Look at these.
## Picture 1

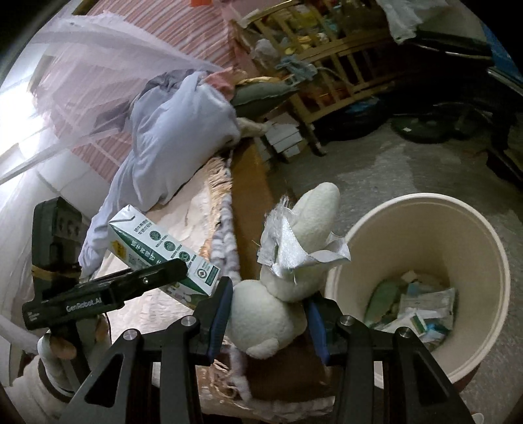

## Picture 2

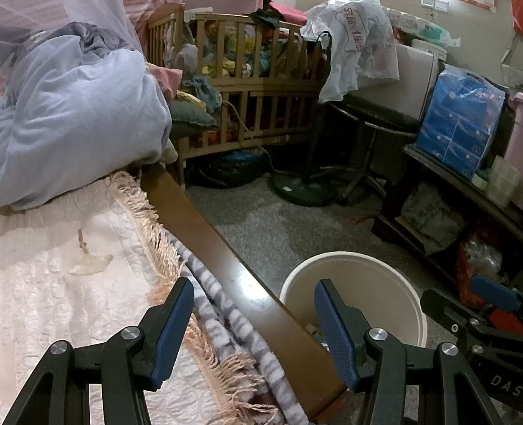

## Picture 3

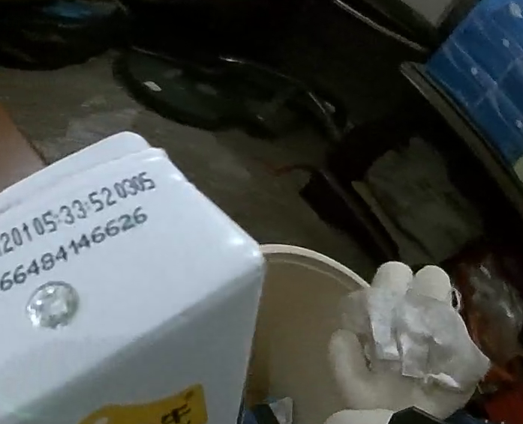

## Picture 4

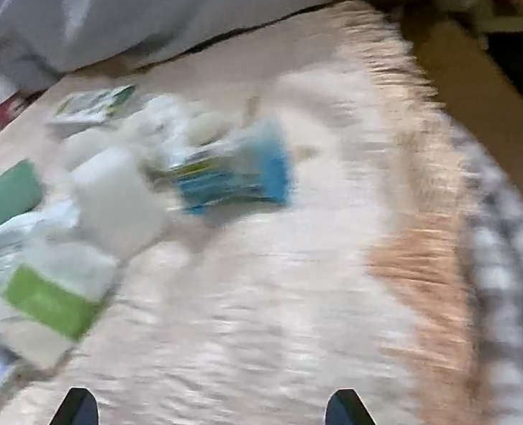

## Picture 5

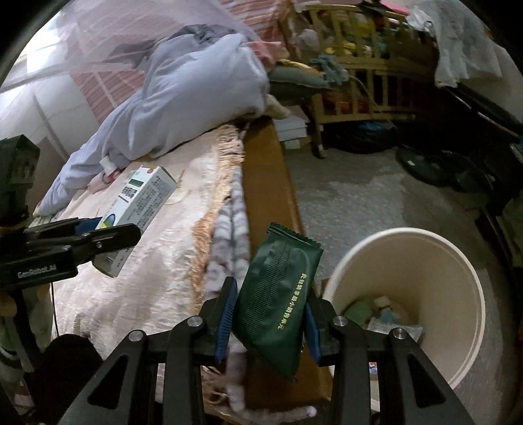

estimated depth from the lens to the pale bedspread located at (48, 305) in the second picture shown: 22 centimetres.
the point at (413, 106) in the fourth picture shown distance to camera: 24 centimetres.
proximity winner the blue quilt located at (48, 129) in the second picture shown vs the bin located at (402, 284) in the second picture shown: The blue quilt.
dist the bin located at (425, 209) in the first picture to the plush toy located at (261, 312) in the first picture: 29 centimetres.
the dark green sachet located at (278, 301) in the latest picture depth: 9 centimetres.
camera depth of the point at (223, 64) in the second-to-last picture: 37 centimetres.
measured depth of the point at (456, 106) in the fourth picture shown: 26 centimetres.
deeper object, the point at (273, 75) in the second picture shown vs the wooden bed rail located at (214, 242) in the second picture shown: The point at (273, 75) in the second picture shown.
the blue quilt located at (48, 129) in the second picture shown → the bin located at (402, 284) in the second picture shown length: 66 centimetres.
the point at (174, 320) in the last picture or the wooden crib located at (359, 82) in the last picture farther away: The wooden crib located at (359, 82) in the last picture.
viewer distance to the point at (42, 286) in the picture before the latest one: 22 centimetres.
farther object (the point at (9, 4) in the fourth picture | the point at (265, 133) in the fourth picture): The point at (9, 4) in the fourth picture.
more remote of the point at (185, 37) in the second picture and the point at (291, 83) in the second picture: The point at (291, 83) in the second picture.
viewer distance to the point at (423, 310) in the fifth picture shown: 31 centimetres.
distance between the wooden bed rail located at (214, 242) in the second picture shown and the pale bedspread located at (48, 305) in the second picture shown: 25 centimetres.
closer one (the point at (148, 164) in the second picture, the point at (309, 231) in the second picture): The point at (148, 164) in the second picture.
